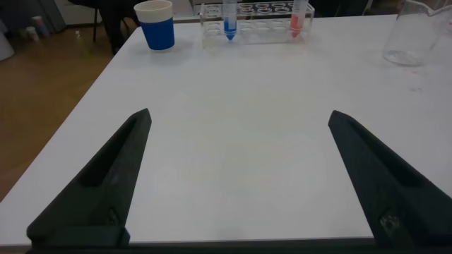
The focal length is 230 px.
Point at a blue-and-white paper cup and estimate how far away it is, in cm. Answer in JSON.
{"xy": [150, 20], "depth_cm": 44.9}
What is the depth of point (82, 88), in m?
1.754
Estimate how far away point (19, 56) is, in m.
2.253
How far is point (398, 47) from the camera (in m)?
0.409
